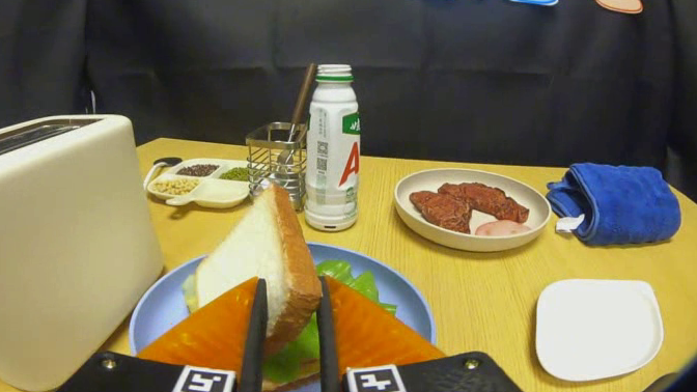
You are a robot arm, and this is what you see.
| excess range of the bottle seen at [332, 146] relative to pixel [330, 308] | 0.227 m |
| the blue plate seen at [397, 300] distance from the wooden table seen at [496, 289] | 0.112 m |
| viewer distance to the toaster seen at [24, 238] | 0.109 m |
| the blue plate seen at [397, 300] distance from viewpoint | 0.254 m |
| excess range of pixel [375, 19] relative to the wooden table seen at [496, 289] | 0.273 m |
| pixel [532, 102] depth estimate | 0.608 m |
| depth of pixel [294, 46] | 0.601 m |
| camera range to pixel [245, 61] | 0.622 m |
